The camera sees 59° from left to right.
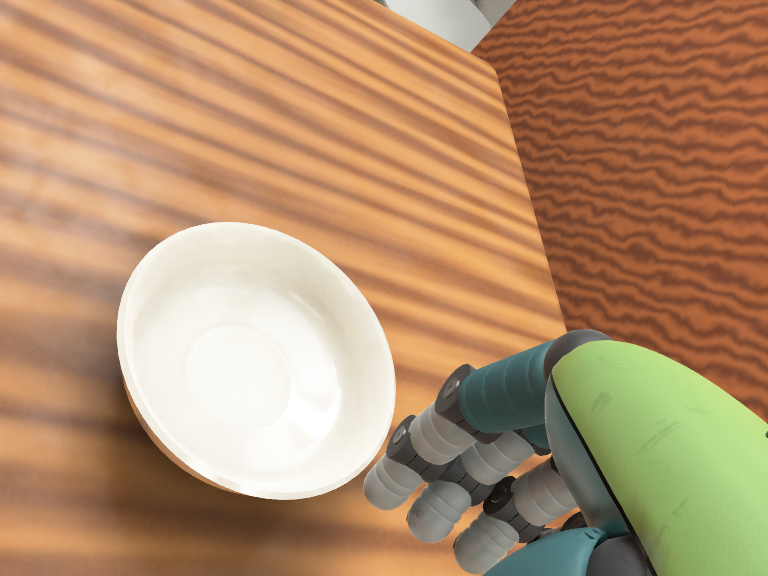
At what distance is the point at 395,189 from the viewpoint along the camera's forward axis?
1.305ft

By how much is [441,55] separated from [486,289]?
211 millimetres

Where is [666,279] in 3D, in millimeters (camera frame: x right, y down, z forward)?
(261, -8, 630)

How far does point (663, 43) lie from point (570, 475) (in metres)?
0.700

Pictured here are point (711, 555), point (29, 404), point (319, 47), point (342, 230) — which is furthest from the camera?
point (319, 47)

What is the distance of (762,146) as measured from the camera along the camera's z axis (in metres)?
0.582

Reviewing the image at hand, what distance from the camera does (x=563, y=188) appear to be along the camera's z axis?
0.771 meters

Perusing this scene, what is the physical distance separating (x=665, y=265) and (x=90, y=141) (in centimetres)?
51.9

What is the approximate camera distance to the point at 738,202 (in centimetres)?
58.8

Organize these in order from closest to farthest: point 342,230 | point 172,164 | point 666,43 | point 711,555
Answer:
point 711,555
point 172,164
point 342,230
point 666,43

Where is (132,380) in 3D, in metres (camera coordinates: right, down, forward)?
(-0.078, 0.029, 0.211)

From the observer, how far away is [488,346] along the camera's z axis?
0.374 meters

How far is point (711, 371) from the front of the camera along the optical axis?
0.572 meters

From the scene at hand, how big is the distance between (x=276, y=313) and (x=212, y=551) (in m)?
0.097

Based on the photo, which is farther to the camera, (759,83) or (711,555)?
(759,83)

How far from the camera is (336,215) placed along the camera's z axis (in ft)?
1.172

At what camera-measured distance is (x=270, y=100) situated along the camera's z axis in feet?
1.225

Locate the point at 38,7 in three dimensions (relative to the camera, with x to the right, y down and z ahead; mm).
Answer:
(-158, -128, 312)

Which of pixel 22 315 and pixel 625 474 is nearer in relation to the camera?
pixel 625 474

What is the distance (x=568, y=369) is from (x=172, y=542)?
16.2 centimetres

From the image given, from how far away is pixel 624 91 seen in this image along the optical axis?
729 mm

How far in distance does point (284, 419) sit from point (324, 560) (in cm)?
5.5

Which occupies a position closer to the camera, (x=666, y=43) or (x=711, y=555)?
(x=711, y=555)
